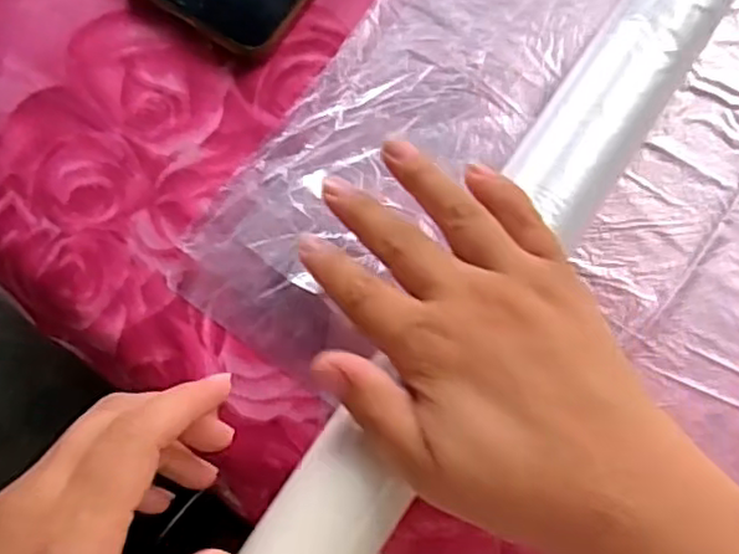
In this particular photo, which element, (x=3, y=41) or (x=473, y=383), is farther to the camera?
(x=3, y=41)

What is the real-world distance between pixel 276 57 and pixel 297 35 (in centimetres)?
1.4

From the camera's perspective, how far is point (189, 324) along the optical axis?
0.29m

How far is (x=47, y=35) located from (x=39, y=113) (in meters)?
0.04

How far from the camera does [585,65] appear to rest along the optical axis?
0.980 ft

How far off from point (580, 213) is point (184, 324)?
0.528 feet

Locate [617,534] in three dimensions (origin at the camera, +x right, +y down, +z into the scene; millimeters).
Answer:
(70, 72, 213)

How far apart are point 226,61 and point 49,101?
77 millimetres

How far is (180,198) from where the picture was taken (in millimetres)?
303

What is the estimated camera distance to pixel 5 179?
0.991 ft

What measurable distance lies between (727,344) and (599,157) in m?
0.10

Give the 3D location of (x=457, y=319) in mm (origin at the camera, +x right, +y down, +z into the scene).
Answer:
(28, 13, 237)

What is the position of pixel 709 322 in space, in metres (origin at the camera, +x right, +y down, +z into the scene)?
(0.138, 0.018, 0.307)

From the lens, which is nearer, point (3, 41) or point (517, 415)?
point (517, 415)

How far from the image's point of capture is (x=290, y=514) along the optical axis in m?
0.25

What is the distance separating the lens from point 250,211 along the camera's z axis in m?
0.30

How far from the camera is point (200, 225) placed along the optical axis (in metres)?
0.30

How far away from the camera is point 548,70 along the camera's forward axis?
12.61 inches

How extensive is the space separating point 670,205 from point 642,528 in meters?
0.15

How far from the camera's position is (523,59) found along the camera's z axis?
321 millimetres
